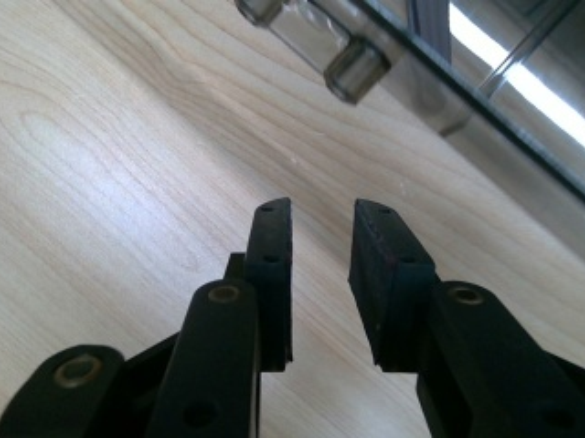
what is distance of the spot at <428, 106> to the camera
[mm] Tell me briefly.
161 mm.
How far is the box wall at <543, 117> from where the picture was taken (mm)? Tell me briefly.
Estimated at 158 mm.
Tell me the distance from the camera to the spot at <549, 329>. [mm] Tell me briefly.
Roughly 161 mm.
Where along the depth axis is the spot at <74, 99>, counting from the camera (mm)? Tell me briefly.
Maybe 172 mm.
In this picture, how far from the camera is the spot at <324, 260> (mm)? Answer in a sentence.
It's 167 mm away.
